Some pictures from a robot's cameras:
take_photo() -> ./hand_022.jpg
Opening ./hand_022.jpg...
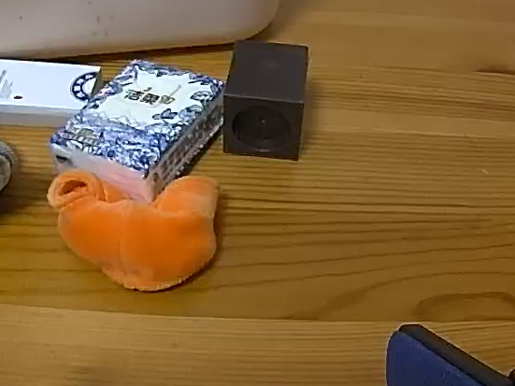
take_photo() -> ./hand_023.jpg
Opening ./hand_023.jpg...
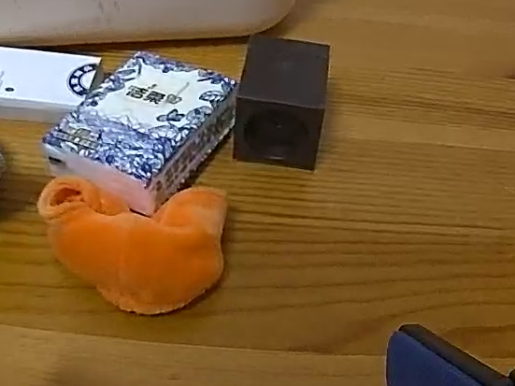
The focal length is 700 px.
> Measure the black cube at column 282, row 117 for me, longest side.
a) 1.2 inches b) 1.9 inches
b
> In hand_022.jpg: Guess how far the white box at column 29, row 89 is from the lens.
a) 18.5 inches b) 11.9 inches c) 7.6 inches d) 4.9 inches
b
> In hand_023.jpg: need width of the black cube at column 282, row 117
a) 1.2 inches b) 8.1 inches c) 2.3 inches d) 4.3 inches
a
